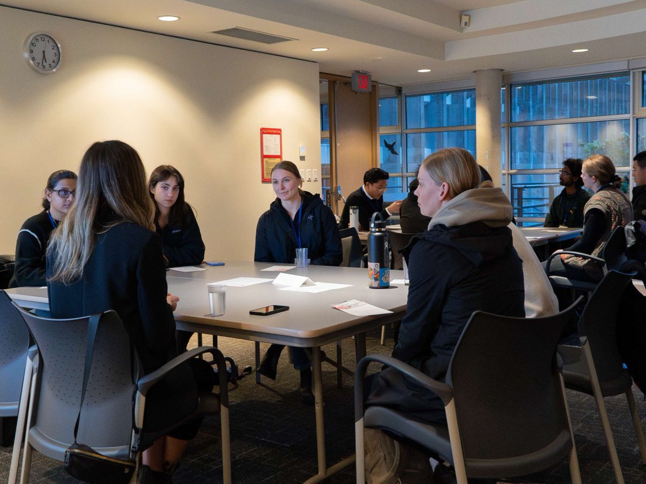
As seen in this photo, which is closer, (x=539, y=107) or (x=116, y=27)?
(x=116, y=27)

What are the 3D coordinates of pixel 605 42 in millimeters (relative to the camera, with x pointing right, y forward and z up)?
(3222, 7500, 2274)

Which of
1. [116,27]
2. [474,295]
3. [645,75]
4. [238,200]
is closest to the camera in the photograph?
[474,295]

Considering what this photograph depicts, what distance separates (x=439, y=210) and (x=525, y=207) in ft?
26.5

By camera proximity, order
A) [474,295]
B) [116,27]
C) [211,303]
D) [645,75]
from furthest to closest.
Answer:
[645,75], [116,27], [211,303], [474,295]

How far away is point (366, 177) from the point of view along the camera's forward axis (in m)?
6.81

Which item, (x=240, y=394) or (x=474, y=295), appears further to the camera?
(x=240, y=394)

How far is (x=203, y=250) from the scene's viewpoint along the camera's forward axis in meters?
4.40

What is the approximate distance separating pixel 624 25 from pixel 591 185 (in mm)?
3032

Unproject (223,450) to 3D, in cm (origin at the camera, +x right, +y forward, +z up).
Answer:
(-37, 245, -78)

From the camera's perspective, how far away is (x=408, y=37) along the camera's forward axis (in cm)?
772

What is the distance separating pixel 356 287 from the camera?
3.16m

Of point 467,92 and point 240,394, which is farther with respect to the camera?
point 467,92

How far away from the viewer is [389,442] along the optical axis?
7.28 ft

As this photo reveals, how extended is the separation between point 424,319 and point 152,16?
4.57m

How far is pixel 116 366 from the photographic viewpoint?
205cm

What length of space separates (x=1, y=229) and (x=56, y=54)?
153 cm

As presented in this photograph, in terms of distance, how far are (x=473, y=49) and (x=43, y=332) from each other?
7.22m

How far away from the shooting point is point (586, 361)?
2.51 meters

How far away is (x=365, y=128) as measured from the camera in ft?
31.7

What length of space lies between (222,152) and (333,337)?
505 centimetres

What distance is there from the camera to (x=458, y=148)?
2352mm

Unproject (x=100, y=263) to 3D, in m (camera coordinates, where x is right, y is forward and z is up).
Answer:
(-0.72, 2.14, -0.07)
